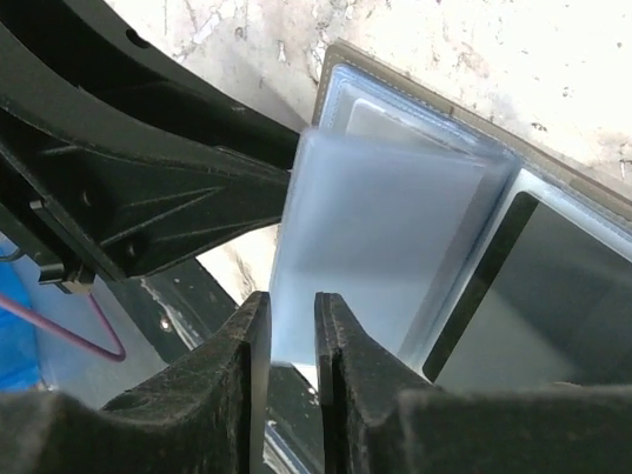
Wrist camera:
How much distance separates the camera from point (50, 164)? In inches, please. 6.1 in
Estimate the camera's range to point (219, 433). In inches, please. 2.4 in
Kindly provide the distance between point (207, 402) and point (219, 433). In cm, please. 0.9 cm
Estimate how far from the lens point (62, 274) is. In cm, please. 18.2 cm
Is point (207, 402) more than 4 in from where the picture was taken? no
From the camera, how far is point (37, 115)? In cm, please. 13.5 cm
